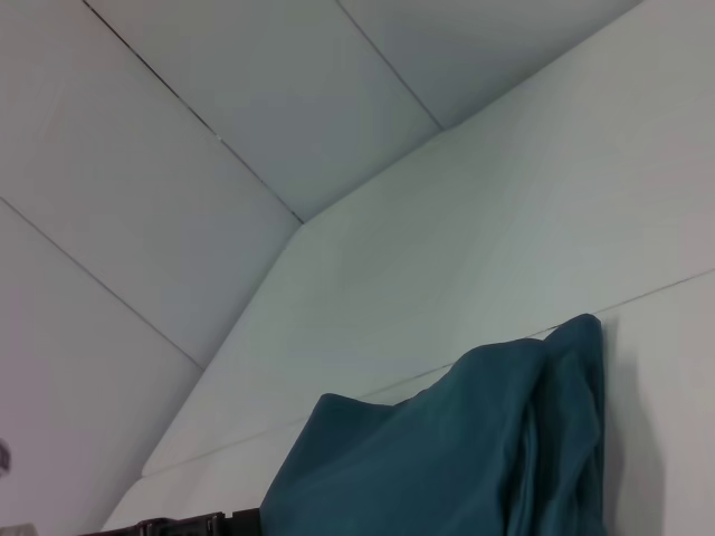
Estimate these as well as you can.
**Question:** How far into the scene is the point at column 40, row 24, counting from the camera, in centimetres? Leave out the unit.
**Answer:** 106.8

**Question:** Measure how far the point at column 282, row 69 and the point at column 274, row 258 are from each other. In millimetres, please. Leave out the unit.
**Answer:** 364

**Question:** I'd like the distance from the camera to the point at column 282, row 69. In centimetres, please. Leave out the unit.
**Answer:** 110.7

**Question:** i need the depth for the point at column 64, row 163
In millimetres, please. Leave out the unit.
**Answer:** 1051

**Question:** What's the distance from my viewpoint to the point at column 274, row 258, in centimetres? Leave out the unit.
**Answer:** 130.4

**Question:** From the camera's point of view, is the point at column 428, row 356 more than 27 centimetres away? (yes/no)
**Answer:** yes

